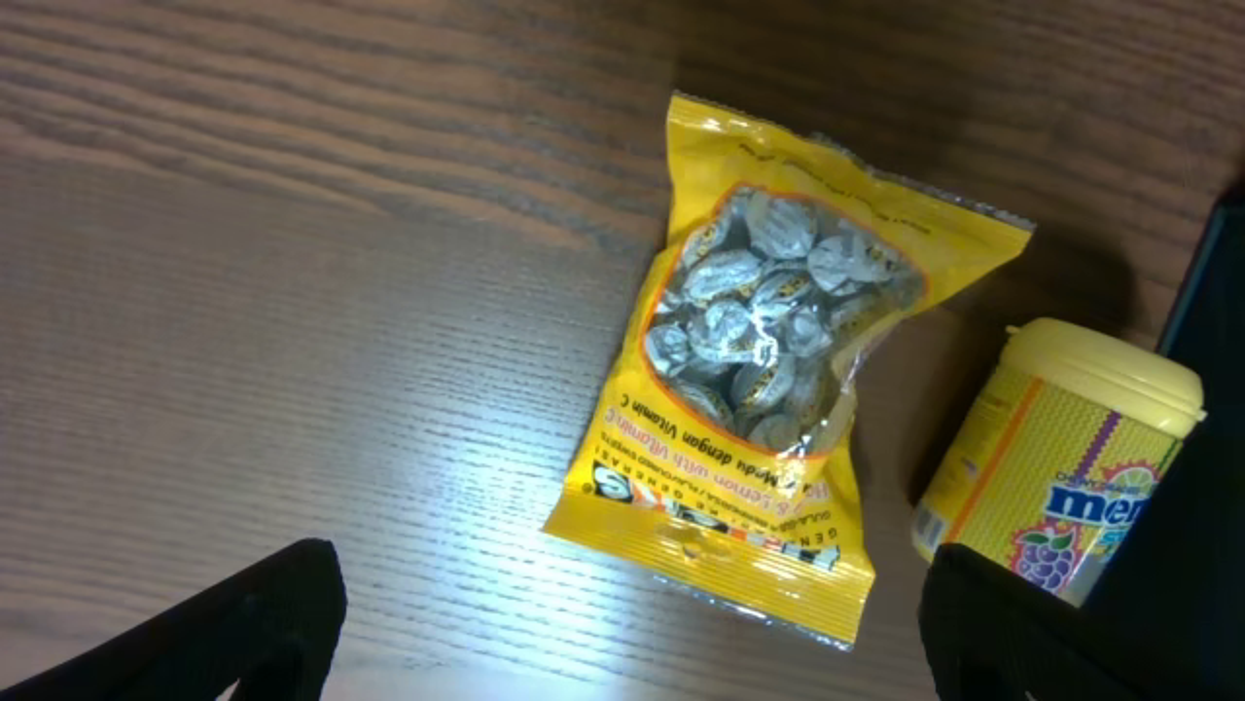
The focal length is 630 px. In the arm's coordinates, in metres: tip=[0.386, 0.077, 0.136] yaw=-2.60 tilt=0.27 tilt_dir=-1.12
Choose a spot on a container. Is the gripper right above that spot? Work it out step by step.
Container: pixel (1086, 411)
Going straight down, the gripper lands at: (616, 382)
Gap right in the image ~ 0.143 m
Gap up in the image ~ -0.002 m
Image right, in the arm's axes = (cos(yaw), sin(yaw)) = (cos(-2.60), sin(-2.60)) = (-0.857, -0.516)
Image up, in the arm's axes = (-sin(yaw), cos(yaw)) = (0.516, -0.857)
Move = gap right * image right + gap up * image up = 0.143 * (-0.857, -0.516) + (-0.002) * (0.516, -0.857) = (-0.124, -0.072) m
New position = tip + move = (0.386, 0.077) + (-0.124, -0.072) = (0.262, 0.005) m
Length of the move = sqrt((-0.124)**2 + (-0.072)**2) = 0.143 m
Lined up (within 0.02 m)? 0.143 >= 0.02, so no
